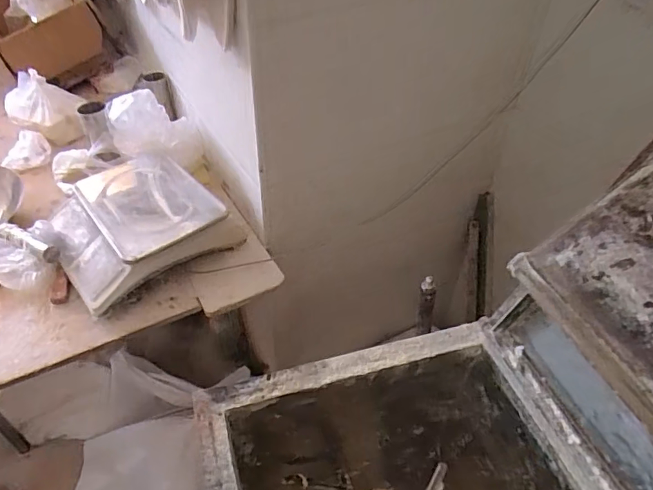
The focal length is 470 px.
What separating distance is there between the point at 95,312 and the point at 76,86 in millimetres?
1063

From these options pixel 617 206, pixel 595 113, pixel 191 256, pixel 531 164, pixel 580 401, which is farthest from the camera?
pixel 531 164

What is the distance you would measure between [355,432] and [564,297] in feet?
1.476

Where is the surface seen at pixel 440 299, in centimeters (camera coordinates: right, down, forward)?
(34.7, 16.9, 148.0)

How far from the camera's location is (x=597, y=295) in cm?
50.7

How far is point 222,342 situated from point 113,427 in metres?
0.414

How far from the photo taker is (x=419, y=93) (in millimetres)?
1201

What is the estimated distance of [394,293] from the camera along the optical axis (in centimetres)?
144.1

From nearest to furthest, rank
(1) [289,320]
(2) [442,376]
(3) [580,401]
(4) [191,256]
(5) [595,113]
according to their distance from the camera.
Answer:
(3) [580,401] → (2) [442,376] → (4) [191,256] → (5) [595,113] → (1) [289,320]

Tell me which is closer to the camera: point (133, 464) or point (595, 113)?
point (595, 113)

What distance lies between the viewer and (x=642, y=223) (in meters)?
0.506

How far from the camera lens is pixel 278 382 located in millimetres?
664

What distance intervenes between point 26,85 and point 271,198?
864 mm

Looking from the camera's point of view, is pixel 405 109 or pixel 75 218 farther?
pixel 405 109

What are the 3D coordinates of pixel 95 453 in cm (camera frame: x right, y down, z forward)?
(-65.5, 59.0, 126.6)

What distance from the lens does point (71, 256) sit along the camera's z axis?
922 mm

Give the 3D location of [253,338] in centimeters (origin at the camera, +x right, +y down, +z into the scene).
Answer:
(-24.4, 31.0, 152.7)

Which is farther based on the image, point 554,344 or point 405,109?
point 405,109

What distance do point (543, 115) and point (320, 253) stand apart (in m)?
0.616

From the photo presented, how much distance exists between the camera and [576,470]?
0.606m

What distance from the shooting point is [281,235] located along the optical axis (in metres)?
1.035

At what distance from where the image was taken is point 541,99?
3.672 ft

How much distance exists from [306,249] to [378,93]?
1.298 feet
